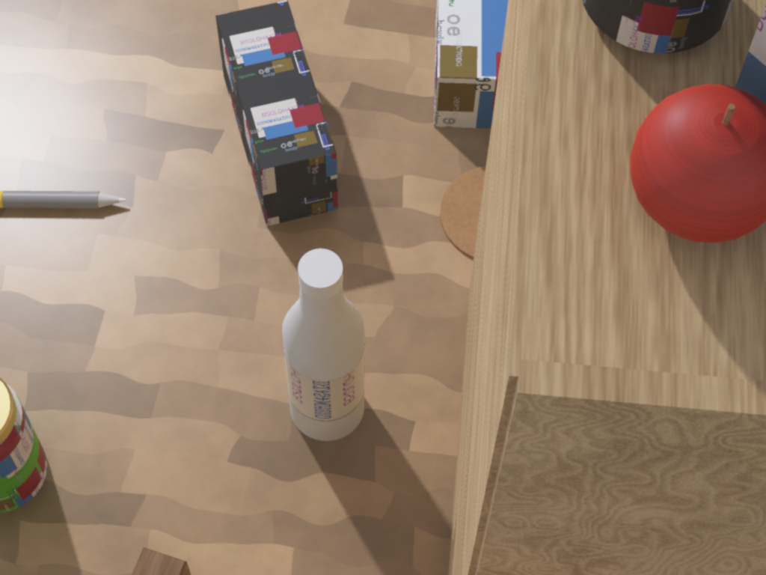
In the actual world, the box @ [278, 113] is how far from the point at [666, 41], in feet?
approx. 2.1 ft

6 ft: is the marker @ [56, 199] farther than that from the camera? Yes or no?
no

Is the box @ [278, 113] more remote from the camera than the bottle @ [324, 351]? Yes or no?
yes

